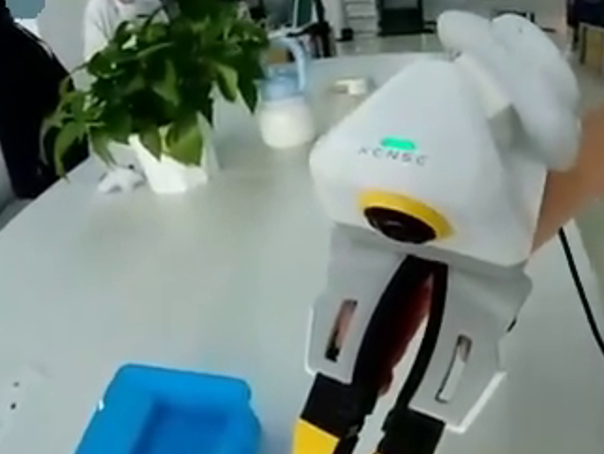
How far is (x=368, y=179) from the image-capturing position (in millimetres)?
114

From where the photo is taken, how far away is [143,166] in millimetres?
666

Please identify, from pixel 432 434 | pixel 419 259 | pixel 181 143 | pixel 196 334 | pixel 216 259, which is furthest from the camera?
pixel 181 143

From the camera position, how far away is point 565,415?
0.745ft

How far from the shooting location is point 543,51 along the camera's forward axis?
0.366ft

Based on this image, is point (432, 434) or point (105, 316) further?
point (105, 316)

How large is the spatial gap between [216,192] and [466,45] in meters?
0.544

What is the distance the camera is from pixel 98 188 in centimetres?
76.4

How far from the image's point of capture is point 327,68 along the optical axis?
1215 millimetres

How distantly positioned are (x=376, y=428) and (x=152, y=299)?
0.297 m

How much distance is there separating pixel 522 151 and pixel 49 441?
437 millimetres

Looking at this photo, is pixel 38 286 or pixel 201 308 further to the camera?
pixel 38 286

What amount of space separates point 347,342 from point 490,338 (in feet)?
0.203

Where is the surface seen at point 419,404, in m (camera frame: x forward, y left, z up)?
(0.142, -0.046, -0.071)

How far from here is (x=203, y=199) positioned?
0.617 meters

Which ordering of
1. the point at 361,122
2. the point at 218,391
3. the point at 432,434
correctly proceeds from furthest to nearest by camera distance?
the point at 218,391 > the point at 432,434 > the point at 361,122

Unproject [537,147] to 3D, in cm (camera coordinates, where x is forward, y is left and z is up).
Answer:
(11.3, -7.7, 2.8)

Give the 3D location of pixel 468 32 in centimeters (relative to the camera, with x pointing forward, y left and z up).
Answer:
(11.8, -5.6, 7.0)

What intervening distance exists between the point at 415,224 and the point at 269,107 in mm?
639

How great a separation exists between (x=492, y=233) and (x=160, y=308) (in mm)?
390

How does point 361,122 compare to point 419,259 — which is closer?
point 361,122

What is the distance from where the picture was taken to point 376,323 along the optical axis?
16.4cm

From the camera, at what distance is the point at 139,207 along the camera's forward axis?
649mm
